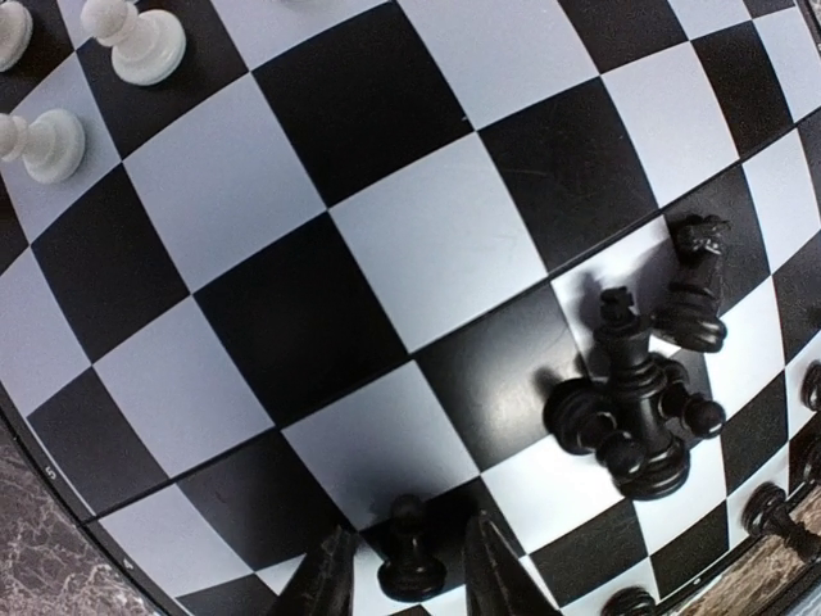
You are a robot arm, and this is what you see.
1. quick check: the chessboard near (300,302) left or right of the tool tip
Left, as far as I can tell.
2. How far should the end effector advance along its axis to be level with the chessboard?
About 0.5 in.
3. How much up-down offset separates the chessboard from the TCP's approach line in the tool frame?
Nudge it 2.2 in up.
